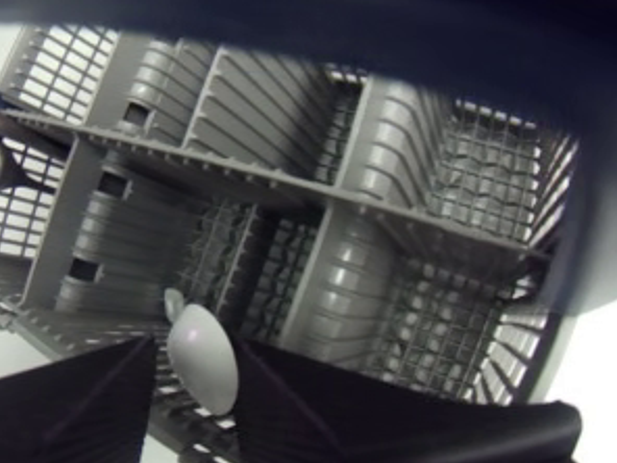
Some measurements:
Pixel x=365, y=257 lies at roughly 13.1cm from the camera.
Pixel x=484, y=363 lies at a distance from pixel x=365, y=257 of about 9.8cm.
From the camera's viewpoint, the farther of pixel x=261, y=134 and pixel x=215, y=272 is pixel x=215, y=272.
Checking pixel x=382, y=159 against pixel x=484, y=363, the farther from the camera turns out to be pixel x=484, y=363.
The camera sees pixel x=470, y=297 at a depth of 19.9cm.
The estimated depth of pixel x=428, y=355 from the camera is 20.0cm.
